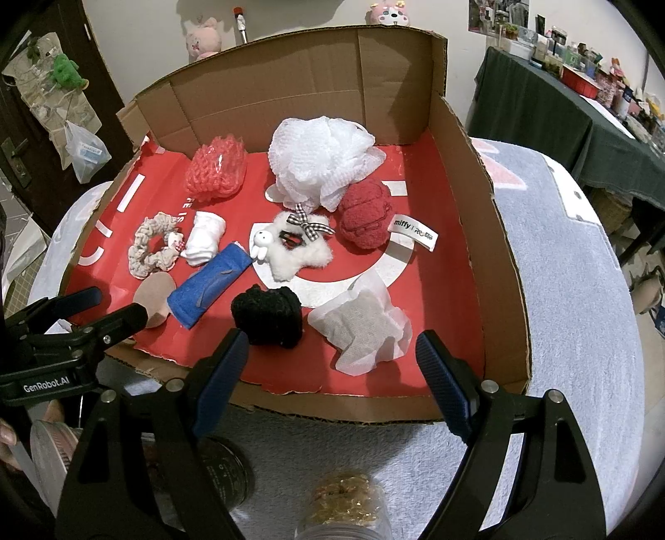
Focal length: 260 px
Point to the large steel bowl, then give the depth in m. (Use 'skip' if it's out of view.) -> skip
How much distance lies between the fluffy white star clip at x=293, y=247 and point x=466, y=211, point to point? Give it in m. Round it. (Use 'skip' if it's out of view.) -> about 0.13 m
Can you see a black pompom? Yes or no? -> yes
